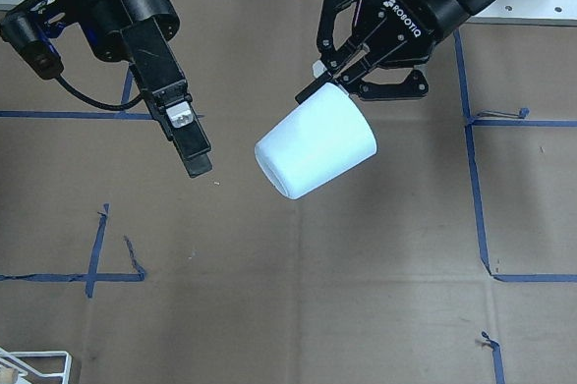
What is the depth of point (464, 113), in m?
0.990
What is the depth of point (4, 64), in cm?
99.6
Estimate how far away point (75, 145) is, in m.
0.938
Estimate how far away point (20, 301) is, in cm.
82.5
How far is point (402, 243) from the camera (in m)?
0.888
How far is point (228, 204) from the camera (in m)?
0.902
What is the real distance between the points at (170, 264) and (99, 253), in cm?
9.1
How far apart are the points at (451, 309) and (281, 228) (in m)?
0.239
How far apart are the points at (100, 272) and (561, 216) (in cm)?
59.9
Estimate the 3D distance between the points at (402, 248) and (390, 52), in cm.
36.3
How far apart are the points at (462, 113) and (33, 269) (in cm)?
60.6
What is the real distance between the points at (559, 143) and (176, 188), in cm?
53.8
